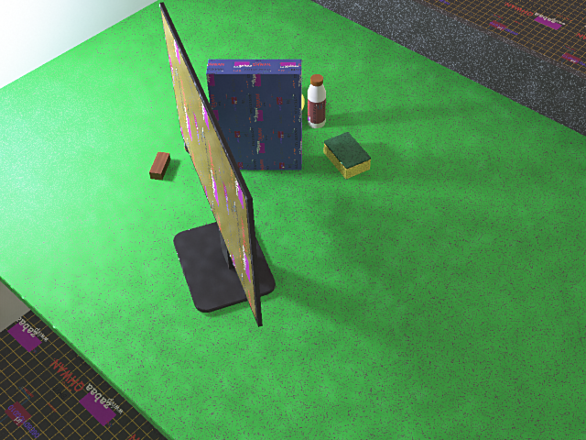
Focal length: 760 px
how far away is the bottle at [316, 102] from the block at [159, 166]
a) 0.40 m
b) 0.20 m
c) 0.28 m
a
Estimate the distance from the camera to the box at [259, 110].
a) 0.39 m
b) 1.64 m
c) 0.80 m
b
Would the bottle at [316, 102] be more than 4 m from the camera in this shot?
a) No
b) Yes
a
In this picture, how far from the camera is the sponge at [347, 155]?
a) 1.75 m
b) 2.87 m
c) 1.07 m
a
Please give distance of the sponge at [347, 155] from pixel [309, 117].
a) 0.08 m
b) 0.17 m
b
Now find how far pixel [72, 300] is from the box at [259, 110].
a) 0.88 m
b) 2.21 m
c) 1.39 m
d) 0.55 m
d
